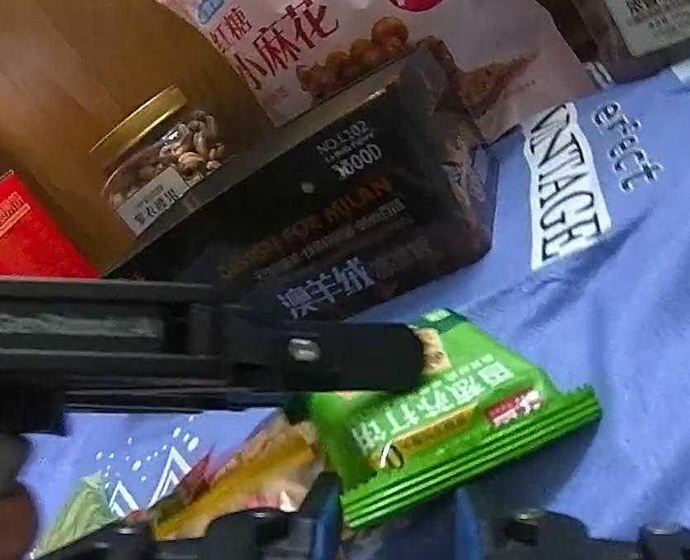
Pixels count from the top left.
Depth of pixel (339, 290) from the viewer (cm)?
28.7 cm
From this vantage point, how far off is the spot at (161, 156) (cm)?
42.4 cm
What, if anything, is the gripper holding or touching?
A black part of the gripper extends in front of a green packet, but it is not clear whether it is touching it.
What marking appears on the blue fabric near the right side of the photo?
Printed lettering, including "NTAGE"
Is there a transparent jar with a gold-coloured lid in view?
Yes, there is.
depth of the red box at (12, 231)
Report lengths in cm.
50.0 cm
